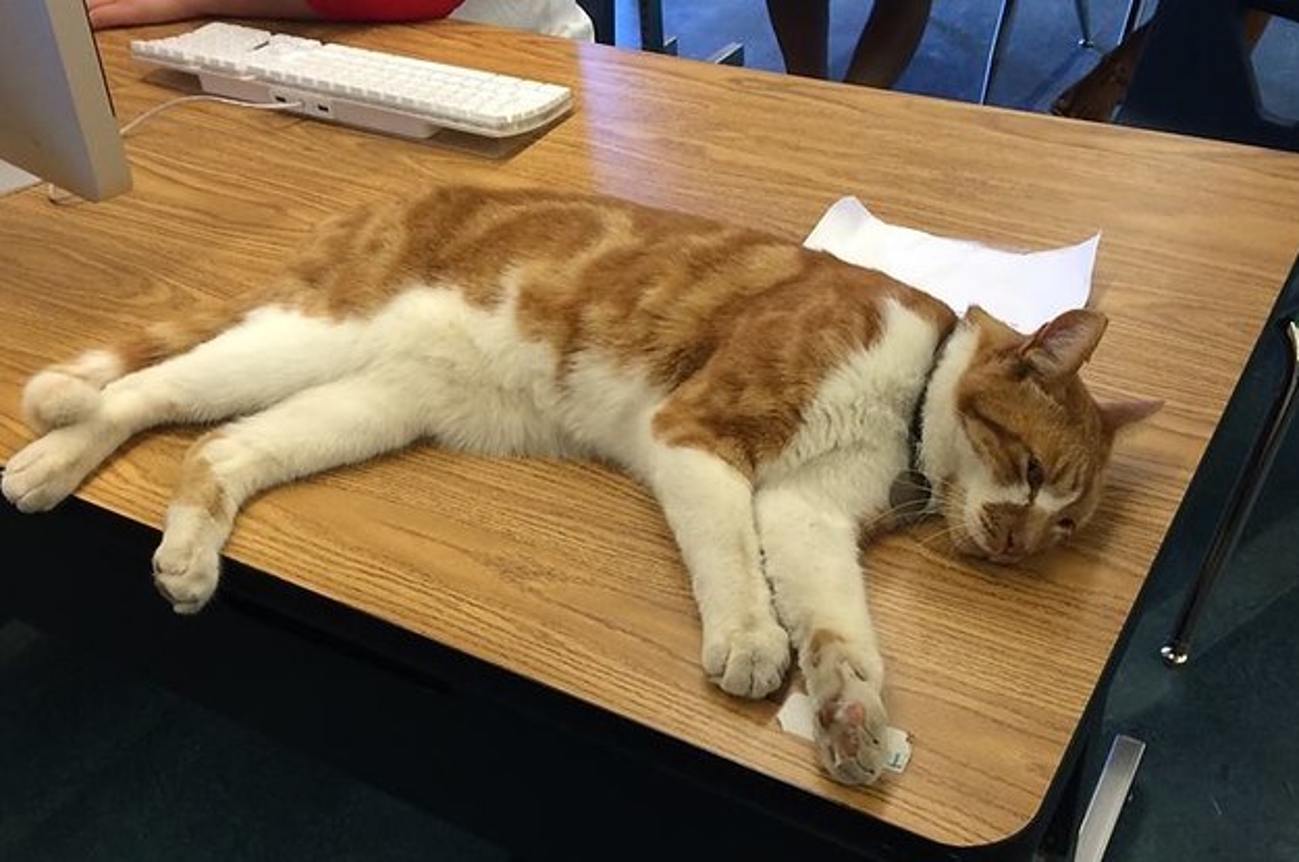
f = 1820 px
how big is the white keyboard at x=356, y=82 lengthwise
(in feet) It's 1.3 ft long.
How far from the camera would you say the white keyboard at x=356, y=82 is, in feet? It's 5.2 ft away.
